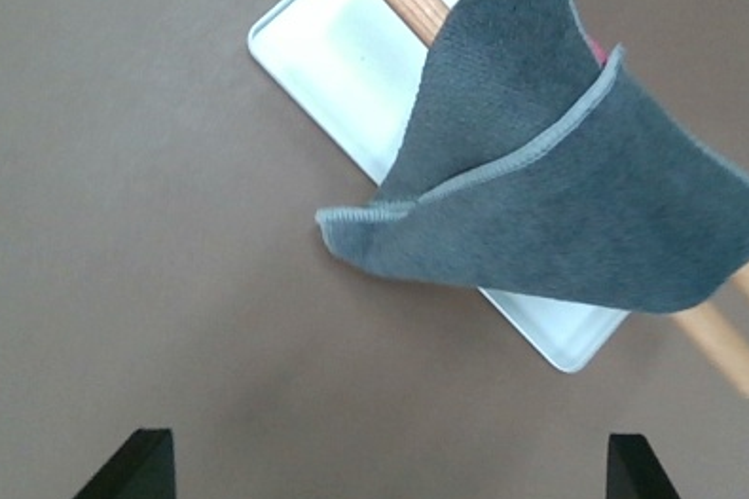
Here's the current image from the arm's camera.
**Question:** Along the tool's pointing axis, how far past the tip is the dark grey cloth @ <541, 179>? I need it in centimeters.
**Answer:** around 5.1 centimeters

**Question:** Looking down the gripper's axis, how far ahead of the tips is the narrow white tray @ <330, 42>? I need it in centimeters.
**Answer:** around 20.7 centimeters

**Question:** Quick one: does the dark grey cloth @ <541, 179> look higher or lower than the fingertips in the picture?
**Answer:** higher

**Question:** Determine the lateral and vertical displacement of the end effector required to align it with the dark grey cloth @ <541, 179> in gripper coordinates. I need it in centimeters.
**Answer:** right: 3.9 centimeters, up: 5.5 centimeters

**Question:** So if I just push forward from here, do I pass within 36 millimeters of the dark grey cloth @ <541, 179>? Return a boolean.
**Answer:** false

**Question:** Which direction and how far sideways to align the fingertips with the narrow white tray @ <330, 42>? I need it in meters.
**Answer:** left: 0.044 meters

